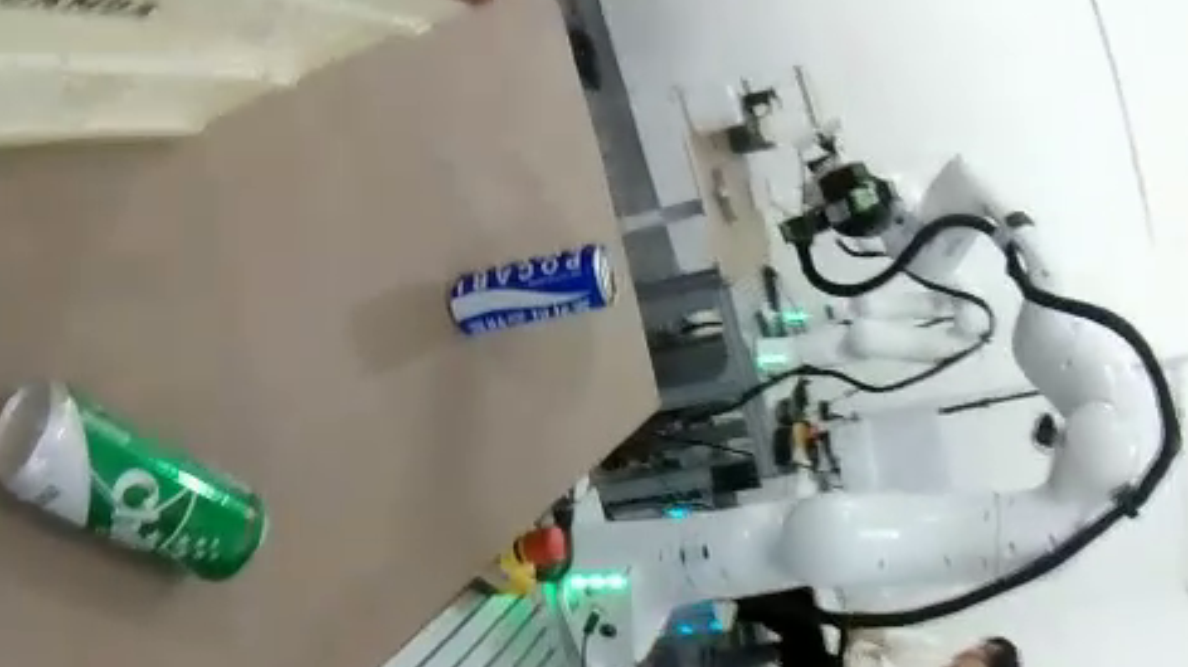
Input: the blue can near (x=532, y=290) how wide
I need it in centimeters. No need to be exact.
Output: about 5 cm
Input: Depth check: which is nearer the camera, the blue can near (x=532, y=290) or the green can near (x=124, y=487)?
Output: the green can
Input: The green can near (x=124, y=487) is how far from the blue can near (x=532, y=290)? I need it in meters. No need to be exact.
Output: about 0.42 m
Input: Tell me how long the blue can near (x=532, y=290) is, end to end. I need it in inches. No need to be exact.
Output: about 6 in
